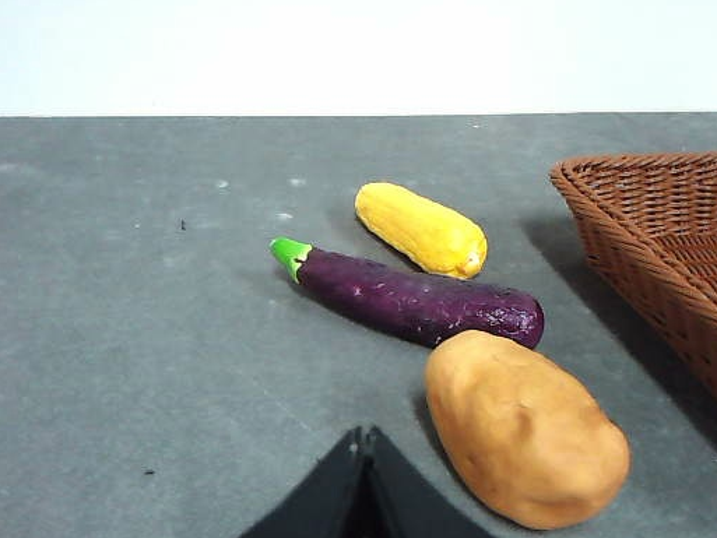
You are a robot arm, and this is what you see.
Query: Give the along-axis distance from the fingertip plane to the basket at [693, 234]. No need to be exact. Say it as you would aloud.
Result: Three hundred sixty-two millimetres.
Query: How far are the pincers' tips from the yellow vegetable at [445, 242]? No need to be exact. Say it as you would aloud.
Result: Two hundred ninety millimetres.
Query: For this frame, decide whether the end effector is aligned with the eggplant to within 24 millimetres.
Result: No.
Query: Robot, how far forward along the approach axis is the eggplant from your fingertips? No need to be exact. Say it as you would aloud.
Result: Two hundred thirteen millimetres.
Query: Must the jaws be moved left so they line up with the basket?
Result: No.
